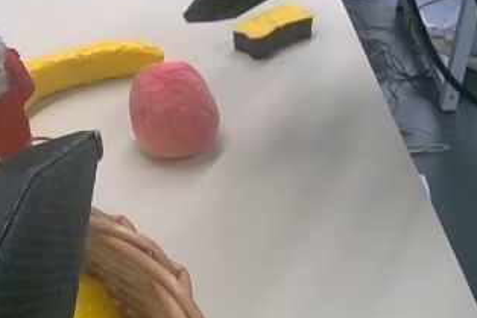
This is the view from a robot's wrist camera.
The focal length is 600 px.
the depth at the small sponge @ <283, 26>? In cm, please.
I'd say 52.5 centimeters.
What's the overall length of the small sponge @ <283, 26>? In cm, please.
It's 7.5 centimeters long.
